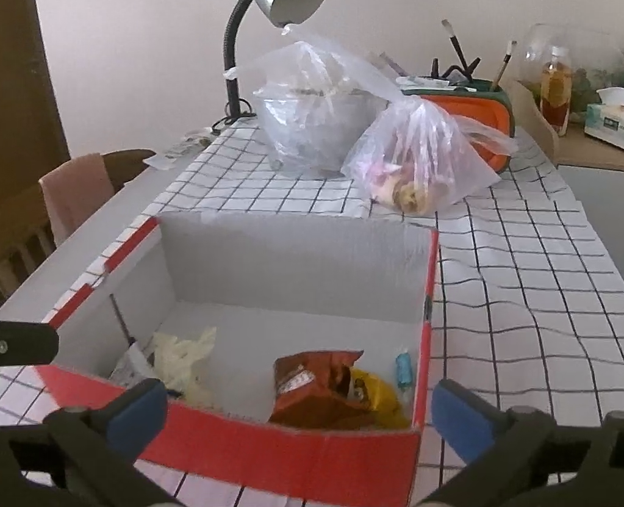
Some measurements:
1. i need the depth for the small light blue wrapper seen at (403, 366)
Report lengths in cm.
36.0 cm
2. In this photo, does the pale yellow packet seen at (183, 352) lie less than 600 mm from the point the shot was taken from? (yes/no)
yes
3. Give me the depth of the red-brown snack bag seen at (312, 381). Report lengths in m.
0.295 m
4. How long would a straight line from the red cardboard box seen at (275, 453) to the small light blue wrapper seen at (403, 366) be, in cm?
16.0 cm
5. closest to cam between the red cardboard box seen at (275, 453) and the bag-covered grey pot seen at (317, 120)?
the red cardboard box
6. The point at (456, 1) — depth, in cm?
84.6 cm
